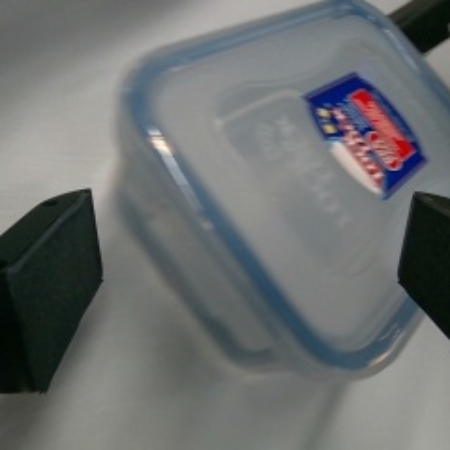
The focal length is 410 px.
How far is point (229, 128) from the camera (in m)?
0.096
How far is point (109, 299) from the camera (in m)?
0.121
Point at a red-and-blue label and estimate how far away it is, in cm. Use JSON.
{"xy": [364, 130], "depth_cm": 11.7}
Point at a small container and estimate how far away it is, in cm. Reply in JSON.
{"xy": [293, 119], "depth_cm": 10.7}
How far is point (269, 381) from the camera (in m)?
0.130
